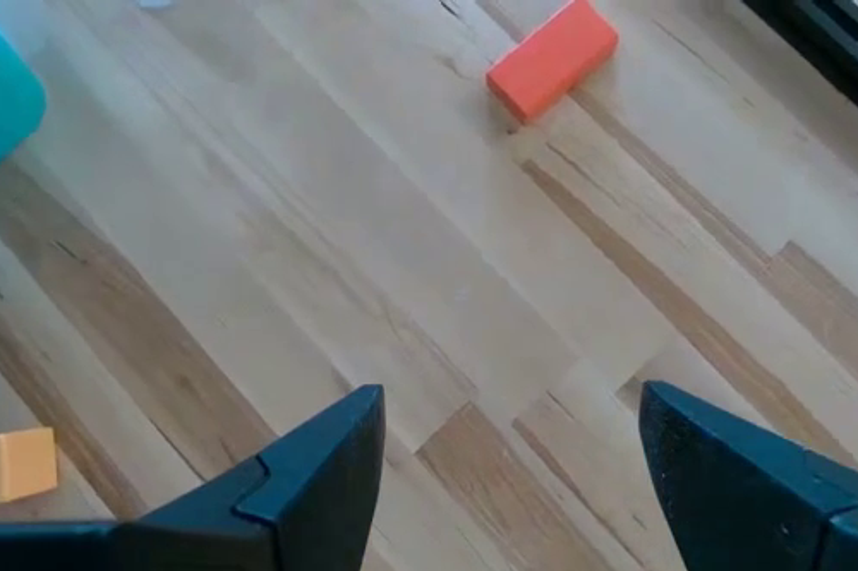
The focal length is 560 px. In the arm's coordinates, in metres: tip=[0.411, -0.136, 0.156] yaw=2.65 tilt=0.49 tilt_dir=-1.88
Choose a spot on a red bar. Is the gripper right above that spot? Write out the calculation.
Red bar: pixel (553, 62)
Spot straight below the gripper: (519, 390)
Gap right in the image ~ 0.019 m
Gap up in the image ~ 0.158 m
Image right, in the arm's axes = (cos(yaw), sin(yaw)) = (cos(2.65), sin(2.65)) = (-0.882, 0.472)
Image up, in the arm's axes = (-sin(yaw), cos(yaw)) = (-0.472, -0.882)
Move = gap right * image right + gap up * image up = 0.019 * (-0.882, 0.472) + 0.158 * (-0.472, -0.882) = (-0.091, -0.130) m
Goal = tip + move = (0.411, -0.136) + (-0.091, -0.130) = (0.320, -0.266) m
Distance to move = sqrt((-0.091)**2 + (-0.130)**2) = 0.159 m
Lined up (within 0.02 m)? 0.159 >= 0.02, so no
